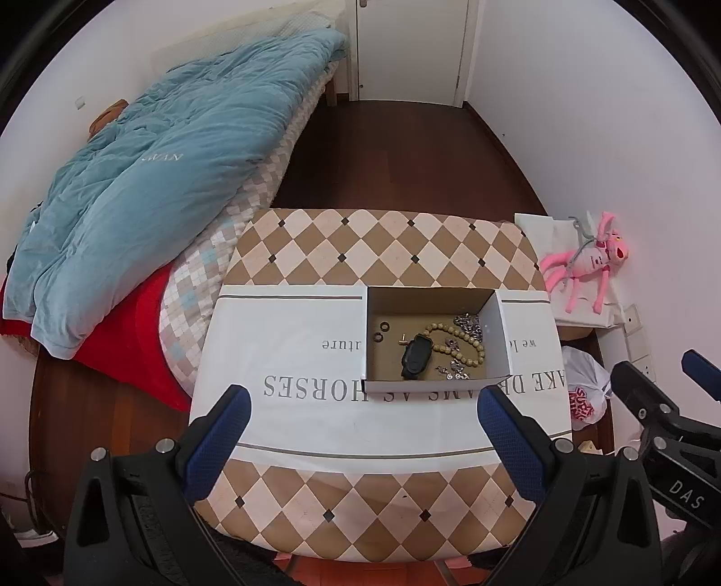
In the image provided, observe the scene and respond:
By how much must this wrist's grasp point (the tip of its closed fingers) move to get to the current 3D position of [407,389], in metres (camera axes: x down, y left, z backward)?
(0.068, -0.056, -0.197)

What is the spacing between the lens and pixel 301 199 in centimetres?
118.1

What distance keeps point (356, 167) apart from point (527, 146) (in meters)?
0.932

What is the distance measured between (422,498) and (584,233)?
38.15 inches

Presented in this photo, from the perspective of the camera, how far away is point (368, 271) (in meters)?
0.439

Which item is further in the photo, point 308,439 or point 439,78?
point 439,78

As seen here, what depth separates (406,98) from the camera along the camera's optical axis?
1.758 m

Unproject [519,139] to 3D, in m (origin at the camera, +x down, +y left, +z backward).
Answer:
(-0.919, -0.869, -1.145)

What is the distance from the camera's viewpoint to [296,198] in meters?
1.187

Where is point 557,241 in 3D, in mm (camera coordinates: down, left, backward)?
(-229, -689, -785)

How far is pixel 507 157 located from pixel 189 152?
5.329ft

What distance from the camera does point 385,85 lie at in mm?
1659

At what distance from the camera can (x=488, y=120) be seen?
1448 millimetres

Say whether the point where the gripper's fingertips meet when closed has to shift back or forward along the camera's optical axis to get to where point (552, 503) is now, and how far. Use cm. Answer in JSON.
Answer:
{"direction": "back", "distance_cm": 8.8}

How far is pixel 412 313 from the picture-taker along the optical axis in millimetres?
394

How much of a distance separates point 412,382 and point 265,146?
56.3 cm

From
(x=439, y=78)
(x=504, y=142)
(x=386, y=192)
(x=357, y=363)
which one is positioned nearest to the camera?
(x=357, y=363)

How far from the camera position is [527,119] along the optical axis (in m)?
1.009

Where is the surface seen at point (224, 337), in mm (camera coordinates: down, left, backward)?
(48, 213, -387)

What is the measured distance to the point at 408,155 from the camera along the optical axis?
1.362 metres

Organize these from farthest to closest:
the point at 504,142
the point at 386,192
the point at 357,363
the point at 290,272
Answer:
the point at 504,142
the point at 386,192
the point at 290,272
the point at 357,363

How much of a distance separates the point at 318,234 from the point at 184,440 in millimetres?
447

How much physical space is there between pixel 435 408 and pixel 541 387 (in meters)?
0.174

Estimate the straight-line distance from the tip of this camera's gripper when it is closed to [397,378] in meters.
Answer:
0.239

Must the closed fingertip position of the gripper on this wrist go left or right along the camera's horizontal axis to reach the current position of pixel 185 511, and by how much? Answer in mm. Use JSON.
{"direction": "left", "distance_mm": 41}

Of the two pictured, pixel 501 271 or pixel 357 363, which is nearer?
pixel 357 363

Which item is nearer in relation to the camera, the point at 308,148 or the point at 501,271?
the point at 501,271
